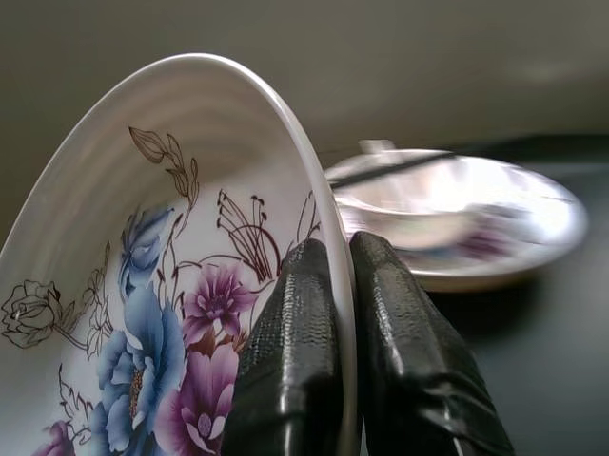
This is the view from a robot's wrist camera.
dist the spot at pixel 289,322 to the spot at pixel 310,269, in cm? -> Estimated: 1.4 cm.
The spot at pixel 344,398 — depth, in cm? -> Estimated at 6.5 cm.
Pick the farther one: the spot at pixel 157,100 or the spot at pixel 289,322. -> That would be the spot at pixel 157,100.
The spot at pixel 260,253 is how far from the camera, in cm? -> About 12.3 cm from the camera.
